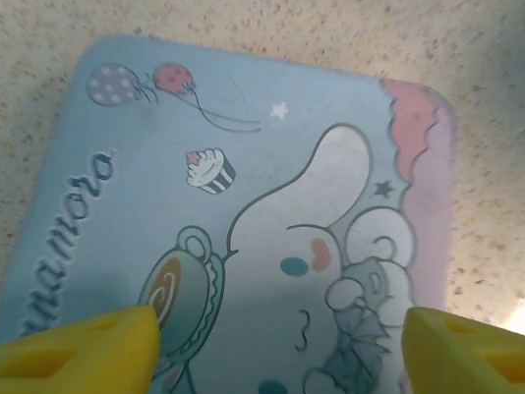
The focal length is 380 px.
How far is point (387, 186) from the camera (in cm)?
12.0
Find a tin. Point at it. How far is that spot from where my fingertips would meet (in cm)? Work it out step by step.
Where the fingertips would meet: at (279, 326), depth ≈ 9.3 cm
Tin: at (255, 197), depth ≈ 11.8 cm
Forward = object depth - fingertip depth = 11.8 - 9.3 = 2.5 cm
Right of the fingertips ≈ -0.7 cm
Down from the fingertips ≈ -3.1 cm
Straight-line distance = √(forward² + right² + down²) = √(2.5² + (-0.7)² + (-3.1)²) = 4.0 cm
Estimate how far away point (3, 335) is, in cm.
10.6
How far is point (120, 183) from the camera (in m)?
0.12
